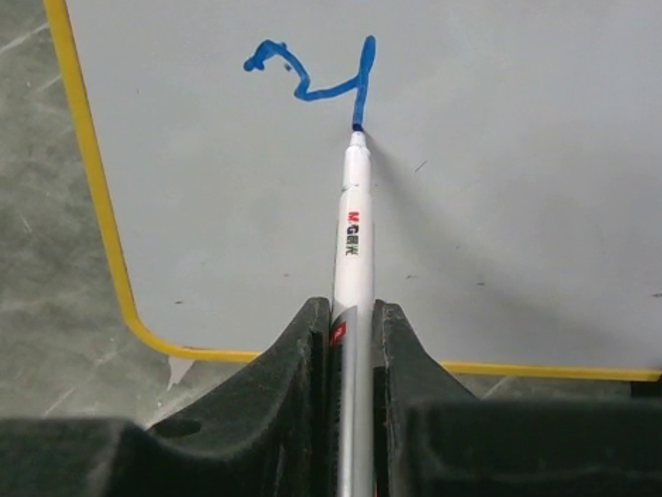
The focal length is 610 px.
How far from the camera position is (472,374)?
0.283 meters

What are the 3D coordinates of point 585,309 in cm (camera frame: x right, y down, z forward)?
(10.1, 2.4, 23.5)

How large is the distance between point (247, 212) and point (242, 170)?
0.017 metres

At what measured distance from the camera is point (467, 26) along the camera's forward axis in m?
0.172

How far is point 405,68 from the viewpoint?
182mm

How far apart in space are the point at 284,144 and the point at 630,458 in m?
0.176

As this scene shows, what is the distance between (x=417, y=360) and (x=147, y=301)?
0.166 m

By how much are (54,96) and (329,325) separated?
0.247 metres

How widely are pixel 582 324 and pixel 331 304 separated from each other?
0.449 feet

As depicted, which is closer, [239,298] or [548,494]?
[548,494]

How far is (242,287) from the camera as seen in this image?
0.783 ft

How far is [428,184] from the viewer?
8.08 inches

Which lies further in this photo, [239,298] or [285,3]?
[239,298]

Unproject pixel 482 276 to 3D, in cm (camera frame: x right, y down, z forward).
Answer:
(5.7, 1.0, 22.8)

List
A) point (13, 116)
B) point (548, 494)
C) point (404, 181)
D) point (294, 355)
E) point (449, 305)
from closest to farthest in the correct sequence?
point (548, 494) → point (294, 355) → point (404, 181) → point (449, 305) → point (13, 116)

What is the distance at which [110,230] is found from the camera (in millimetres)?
226

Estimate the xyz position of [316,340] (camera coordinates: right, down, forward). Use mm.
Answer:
(-3, 18, 122)

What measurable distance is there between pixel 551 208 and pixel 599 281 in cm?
4.2

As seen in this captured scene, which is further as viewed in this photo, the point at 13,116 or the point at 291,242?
the point at 13,116

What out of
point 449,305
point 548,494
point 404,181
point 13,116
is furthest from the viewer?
point 13,116

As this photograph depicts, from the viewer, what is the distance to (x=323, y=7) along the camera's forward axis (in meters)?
0.173

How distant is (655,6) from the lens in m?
0.164

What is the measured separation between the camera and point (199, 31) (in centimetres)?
18.0
